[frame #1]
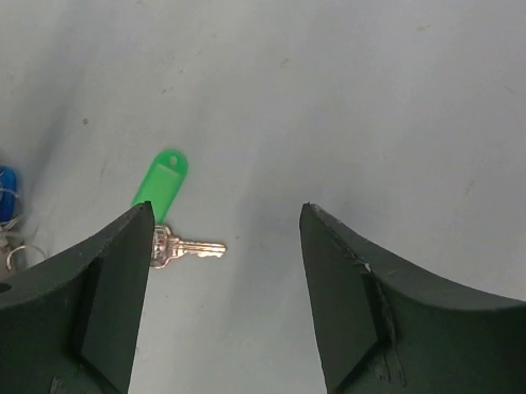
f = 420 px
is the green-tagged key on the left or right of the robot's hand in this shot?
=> Left.
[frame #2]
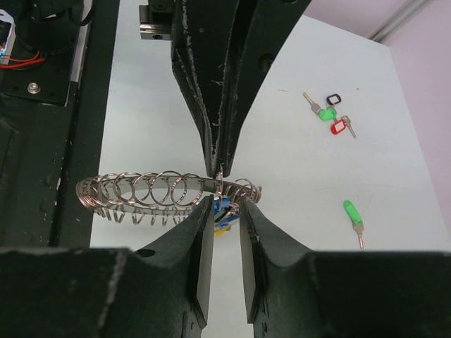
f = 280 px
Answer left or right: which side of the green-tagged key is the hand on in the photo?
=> Left.
